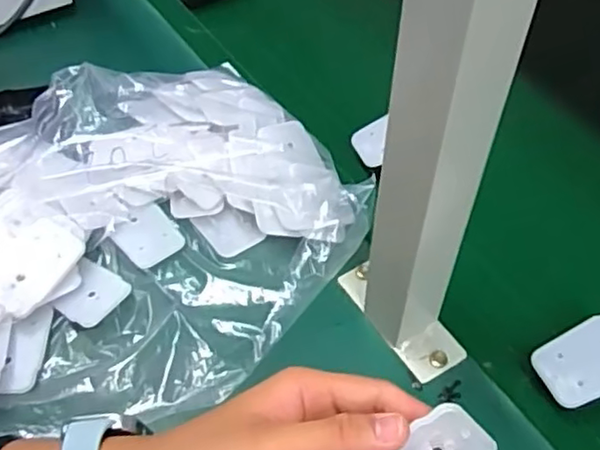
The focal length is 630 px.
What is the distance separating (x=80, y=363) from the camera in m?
0.42

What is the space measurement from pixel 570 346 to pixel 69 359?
33.1cm

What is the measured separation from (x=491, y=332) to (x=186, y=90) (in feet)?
1.04

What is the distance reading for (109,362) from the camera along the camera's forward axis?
0.42 m

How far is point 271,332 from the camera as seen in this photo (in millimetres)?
433

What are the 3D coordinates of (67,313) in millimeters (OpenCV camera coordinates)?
(-164, 63, 442)

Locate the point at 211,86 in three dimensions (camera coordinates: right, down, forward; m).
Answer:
(-0.078, -0.121, 0.553)

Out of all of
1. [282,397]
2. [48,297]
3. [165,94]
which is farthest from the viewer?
[165,94]

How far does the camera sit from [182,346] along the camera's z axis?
42.4 centimetres

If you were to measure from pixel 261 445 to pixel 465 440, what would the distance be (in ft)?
0.30

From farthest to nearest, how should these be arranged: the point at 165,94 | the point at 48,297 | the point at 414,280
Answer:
the point at 165,94 → the point at 48,297 → the point at 414,280

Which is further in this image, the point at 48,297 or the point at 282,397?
the point at 48,297

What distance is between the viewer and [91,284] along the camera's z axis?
453 millimetres

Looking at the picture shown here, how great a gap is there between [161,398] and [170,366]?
2.2cm

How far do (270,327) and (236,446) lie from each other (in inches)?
6.26

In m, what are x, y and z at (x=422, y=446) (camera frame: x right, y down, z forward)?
(0.054, 0.099, 0.280)

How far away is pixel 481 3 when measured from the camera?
235 millimetres

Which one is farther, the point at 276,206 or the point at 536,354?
the point at 276,206

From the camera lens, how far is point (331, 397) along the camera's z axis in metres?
0.31

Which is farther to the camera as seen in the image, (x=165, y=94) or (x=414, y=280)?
(x=165, y=94)

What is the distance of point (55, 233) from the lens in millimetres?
448

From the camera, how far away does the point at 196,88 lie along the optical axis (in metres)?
0.55

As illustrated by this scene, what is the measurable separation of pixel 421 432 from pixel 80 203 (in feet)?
1.01
